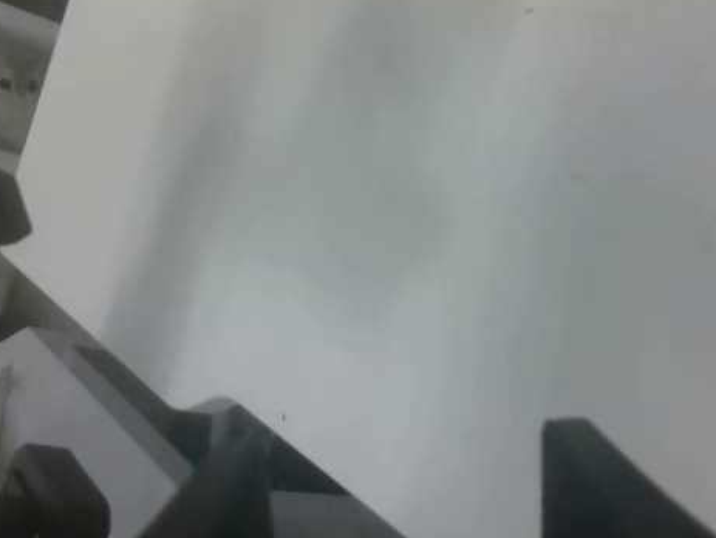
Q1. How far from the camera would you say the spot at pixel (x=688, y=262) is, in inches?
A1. 10.1

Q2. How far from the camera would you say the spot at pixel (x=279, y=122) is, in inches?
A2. 17.7

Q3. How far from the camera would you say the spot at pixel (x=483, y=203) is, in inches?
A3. 12.8

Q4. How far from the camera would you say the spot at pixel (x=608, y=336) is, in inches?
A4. 10.7

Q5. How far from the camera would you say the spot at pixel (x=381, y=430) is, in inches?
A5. 13.6

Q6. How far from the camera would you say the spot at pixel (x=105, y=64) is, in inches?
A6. 26.2

